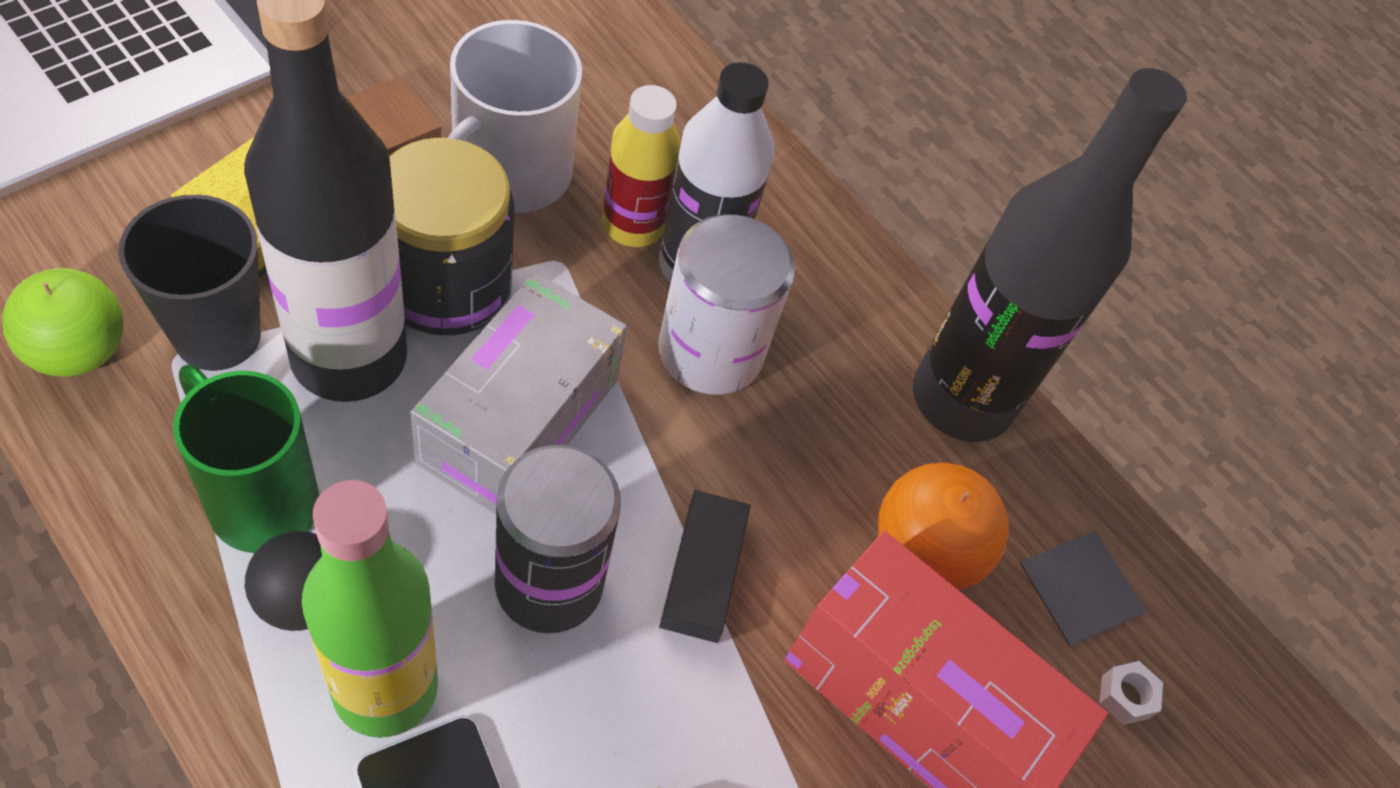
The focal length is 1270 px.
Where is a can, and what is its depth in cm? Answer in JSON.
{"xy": [554, 537], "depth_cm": 65.9}
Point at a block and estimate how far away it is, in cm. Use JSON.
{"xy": [395, 114], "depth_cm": 92.0}
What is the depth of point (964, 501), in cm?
76.3
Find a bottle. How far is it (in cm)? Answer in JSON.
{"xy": [369, 615], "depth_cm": 58.0}
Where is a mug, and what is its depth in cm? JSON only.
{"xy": [241, 439], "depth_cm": 76.0}
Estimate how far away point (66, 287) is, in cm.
76.3
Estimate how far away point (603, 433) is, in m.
0.835
